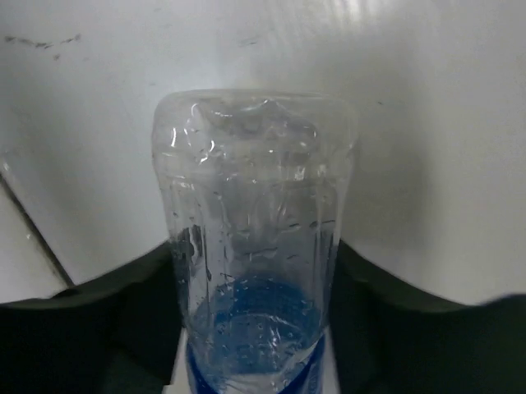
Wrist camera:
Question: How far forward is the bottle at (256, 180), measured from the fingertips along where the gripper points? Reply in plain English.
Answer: 0.8cm more.

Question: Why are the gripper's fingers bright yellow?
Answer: The fingers aren't bright yellow; they are black or very dark.

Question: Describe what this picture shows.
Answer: A clear plastic, bottle-like object with a blue lower part sits between two dark gripper fingers, above a pale, scuffed surface.

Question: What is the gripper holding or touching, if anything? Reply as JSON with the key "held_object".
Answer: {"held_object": "clear plastic object with a blue lower part"}

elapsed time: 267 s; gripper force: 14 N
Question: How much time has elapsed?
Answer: 267 s

